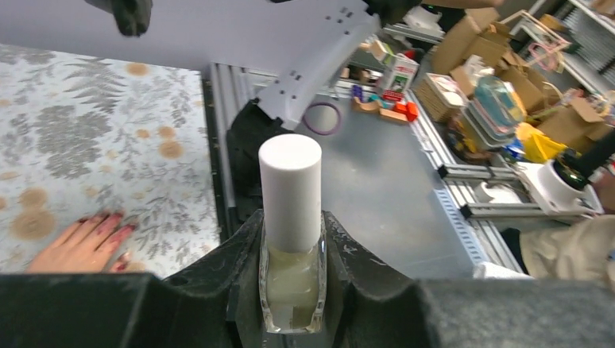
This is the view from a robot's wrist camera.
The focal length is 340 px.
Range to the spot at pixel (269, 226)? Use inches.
3.8
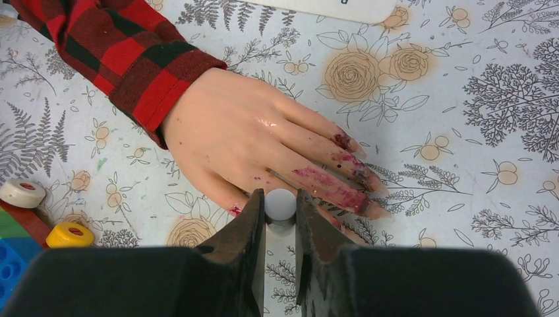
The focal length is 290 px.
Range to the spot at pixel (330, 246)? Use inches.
3.1
